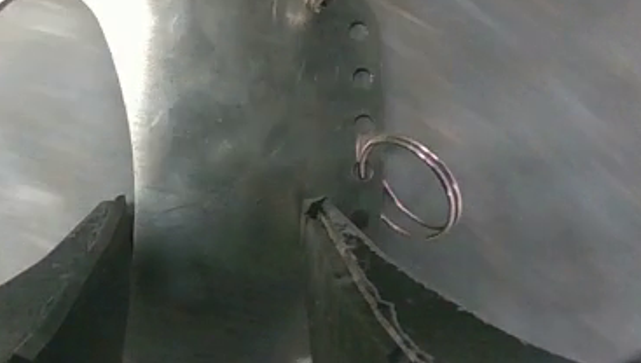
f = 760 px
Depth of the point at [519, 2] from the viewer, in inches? Close to 6.3 in.
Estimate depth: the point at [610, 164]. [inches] About 6.6 in from the camera.
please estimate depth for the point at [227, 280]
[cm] 15.7 cm, roughly.
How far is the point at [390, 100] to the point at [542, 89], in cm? About 3.2 cm.
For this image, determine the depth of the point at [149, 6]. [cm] I'd say 14.9 cm.
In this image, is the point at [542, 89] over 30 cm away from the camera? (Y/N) N
